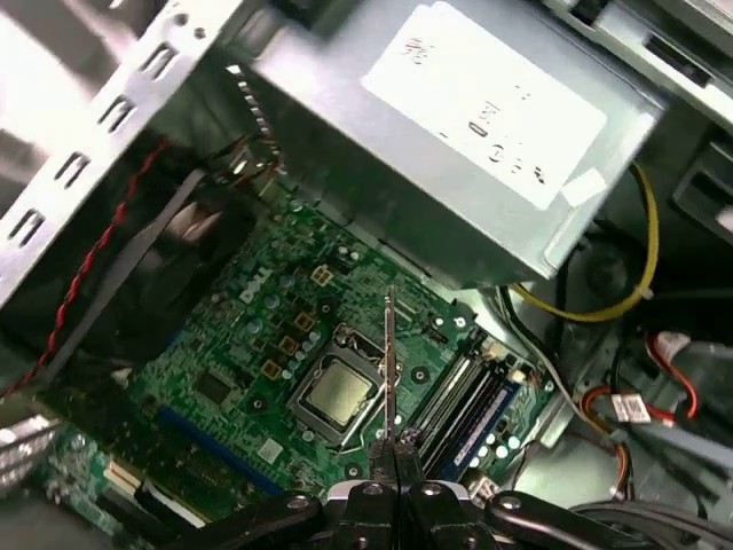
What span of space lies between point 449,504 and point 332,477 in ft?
0.67

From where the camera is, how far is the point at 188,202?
0.515 feet

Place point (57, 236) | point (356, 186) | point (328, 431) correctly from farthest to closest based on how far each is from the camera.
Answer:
point (328, 431), point (356, 186), point (57, 236)

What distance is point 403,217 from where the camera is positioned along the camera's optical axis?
0.687 feet

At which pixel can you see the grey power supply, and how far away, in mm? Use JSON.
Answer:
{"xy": [458, 139], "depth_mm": 160}

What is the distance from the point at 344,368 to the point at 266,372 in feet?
0.16

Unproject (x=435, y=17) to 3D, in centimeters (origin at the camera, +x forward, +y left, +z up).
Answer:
(16.2, -2.5, 9.5)

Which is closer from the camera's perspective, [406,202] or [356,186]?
[406,202]

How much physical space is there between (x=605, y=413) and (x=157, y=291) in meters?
0.25

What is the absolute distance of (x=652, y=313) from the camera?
28.4 centimetres

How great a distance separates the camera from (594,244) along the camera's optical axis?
316 millimetres

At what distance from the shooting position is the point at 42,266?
0.15 m

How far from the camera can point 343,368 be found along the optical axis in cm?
28.9

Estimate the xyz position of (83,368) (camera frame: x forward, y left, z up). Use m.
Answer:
(0.177, 0.111, -0.034)

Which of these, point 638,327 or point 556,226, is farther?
point 638,327

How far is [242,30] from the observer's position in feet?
0.52

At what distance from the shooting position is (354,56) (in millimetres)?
160

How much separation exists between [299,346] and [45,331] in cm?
15.7

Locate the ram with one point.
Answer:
[389, 345]
